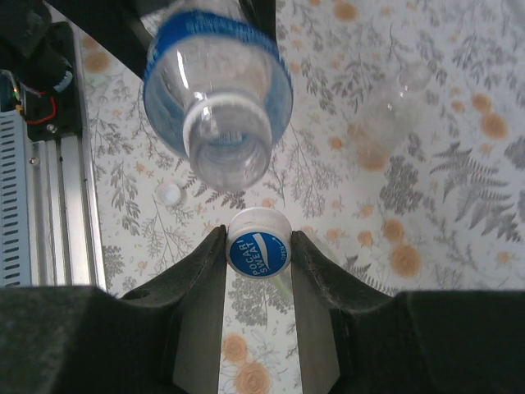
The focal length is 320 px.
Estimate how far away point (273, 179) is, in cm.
44.2
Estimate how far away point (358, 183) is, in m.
0.442
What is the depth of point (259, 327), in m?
0.385
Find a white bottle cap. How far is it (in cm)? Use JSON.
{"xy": [259, 231], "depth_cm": 13.2}
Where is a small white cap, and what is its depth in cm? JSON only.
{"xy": [168, 193], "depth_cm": 42.9}
